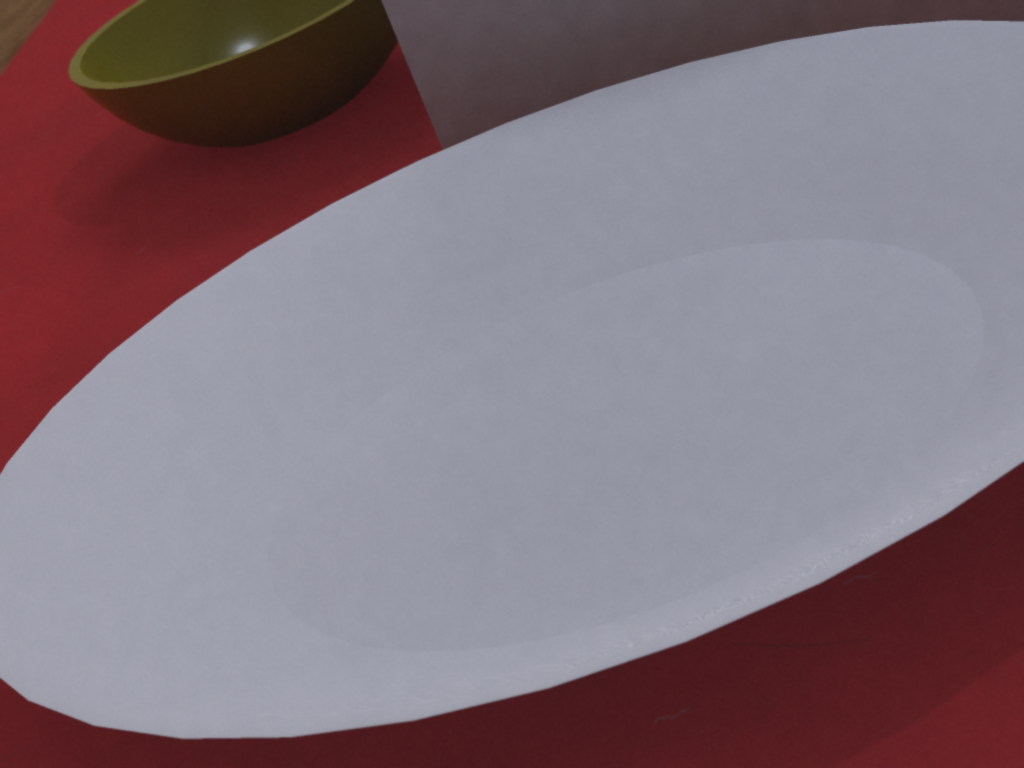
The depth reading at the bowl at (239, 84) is 68.4 cm.
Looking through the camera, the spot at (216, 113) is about 69.2 cm away.
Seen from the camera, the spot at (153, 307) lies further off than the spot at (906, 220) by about 11.8 cm.
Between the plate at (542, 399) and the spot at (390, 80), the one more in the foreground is the plate at (542, 399).
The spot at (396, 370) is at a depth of 55.1 cm.
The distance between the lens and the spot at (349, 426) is 53.9 cm.
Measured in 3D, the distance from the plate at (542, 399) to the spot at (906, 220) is 7.2 cm.
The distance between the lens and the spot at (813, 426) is 47.4 cm.
